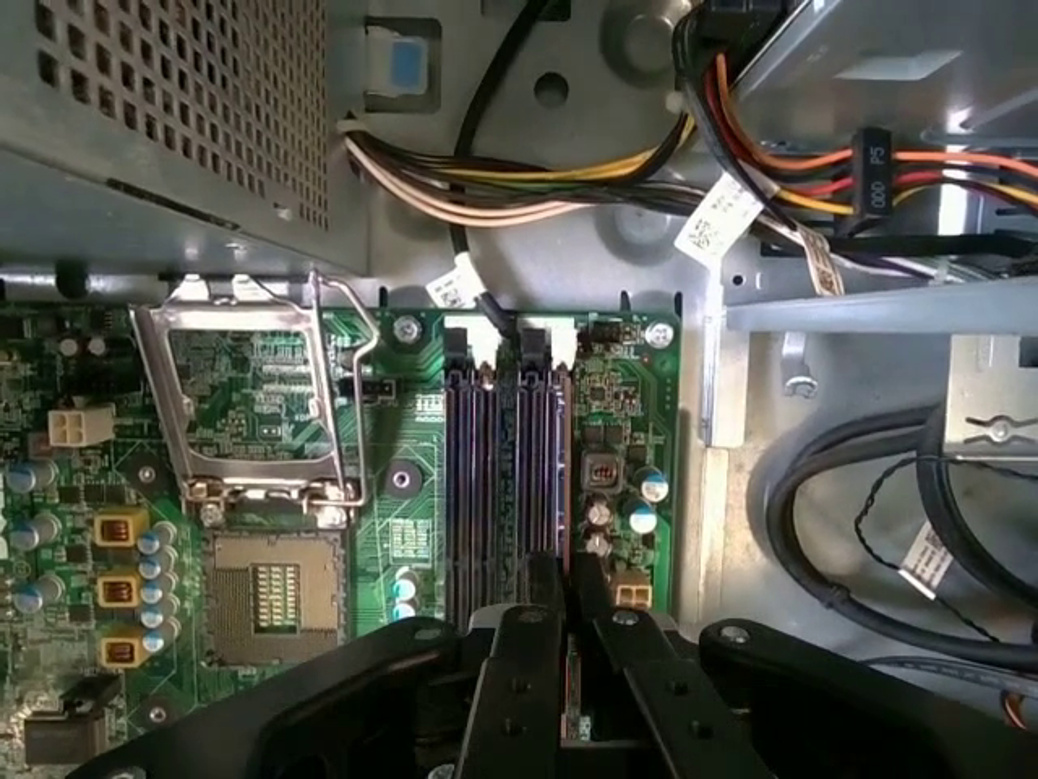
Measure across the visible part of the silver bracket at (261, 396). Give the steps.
Actual size ≈ 5.3 cm
Endpoints: (157, 400), (361, 394)
Size in pixels = √((361 - 157)² + (400 - 394)²) = 204 px
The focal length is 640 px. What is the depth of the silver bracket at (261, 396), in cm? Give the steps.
Depth = focal length × actual size / size in pixels = 640 × 5.3 / 204 = 16.6 cm
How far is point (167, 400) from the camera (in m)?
0.17
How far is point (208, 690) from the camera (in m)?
0.19
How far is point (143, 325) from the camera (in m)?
0.16
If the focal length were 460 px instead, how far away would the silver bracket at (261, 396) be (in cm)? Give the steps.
Depth = focal length × actual size / size in pixels = 460 × 5.3 / 204 = 12.0 cm
